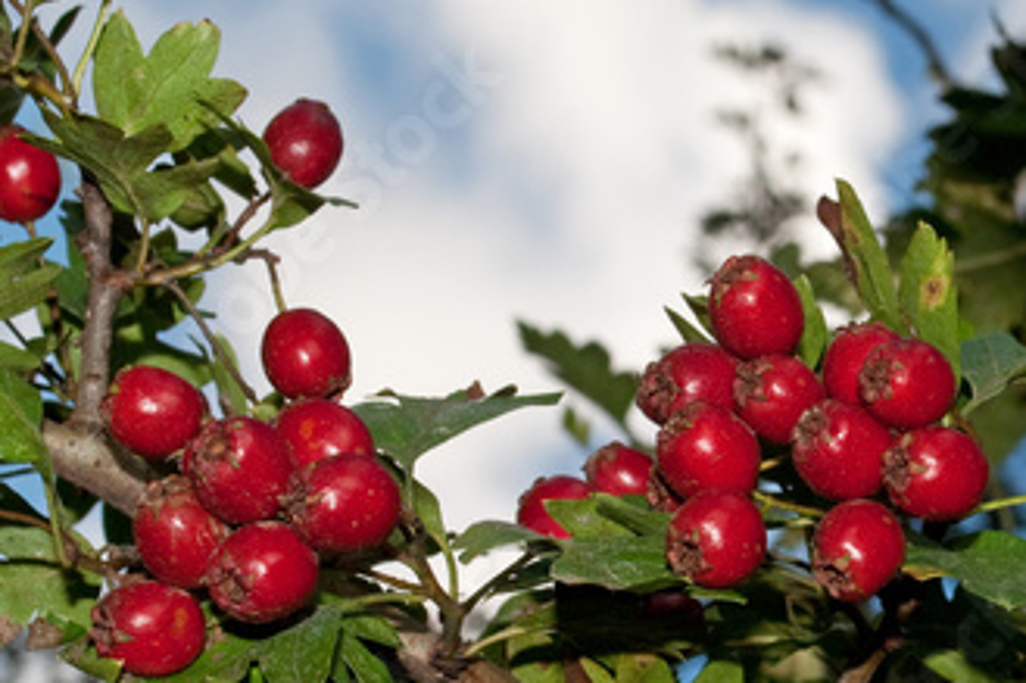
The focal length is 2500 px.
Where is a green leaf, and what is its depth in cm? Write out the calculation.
Location: (438, 419)
Edge pixels: (372, 435), (559, 394)
Span in pixels = sqrt((559 - 372)^2 + (435 - 394)^2) = 191 px
Physical span: about 2.0 cm
Distance = focal length * physical span / span in pixels = 2500 * 2.0 / 191 = 26.2 cm
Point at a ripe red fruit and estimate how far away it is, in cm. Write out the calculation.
Location: (176, 534)
Edge pixels: (160, 481), (194, 587)
Span in pixels = sqrt((194 - 160)^2 + (587 - 481)^2) = 111 px
Physical span: about 1.0 cm
Distance = focal length * physical span / span in pixels = 2500 * 1.0 / 111 = 22.5 cm
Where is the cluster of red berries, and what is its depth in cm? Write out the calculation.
Location: (787, 431)
Edge pixels: (525, 494), (974, 438)
Span in pixels = sqrt((974 - 525)^2 + (494 - 438)^2) = 452 px
Physical span: about 4.2 cm
Distance = focal length * physical span / span in pixels = 2500 * 4.2 / 452 = 23.2 cm
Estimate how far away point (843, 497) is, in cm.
23.5
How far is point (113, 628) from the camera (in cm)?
23.1
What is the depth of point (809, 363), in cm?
24.8
